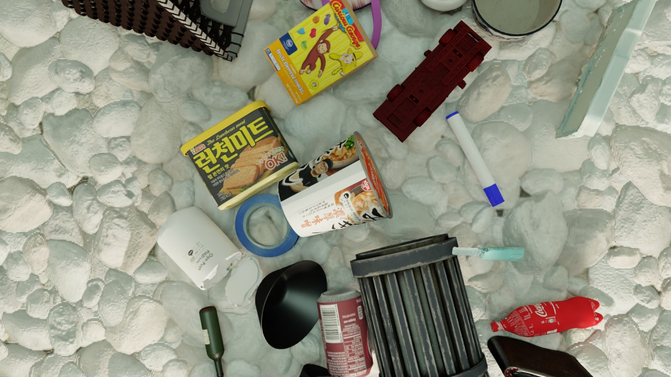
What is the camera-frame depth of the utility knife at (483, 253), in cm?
61.4
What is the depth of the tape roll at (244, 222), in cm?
69.3
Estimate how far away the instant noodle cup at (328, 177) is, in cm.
64.4
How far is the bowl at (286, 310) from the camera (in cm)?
65.8
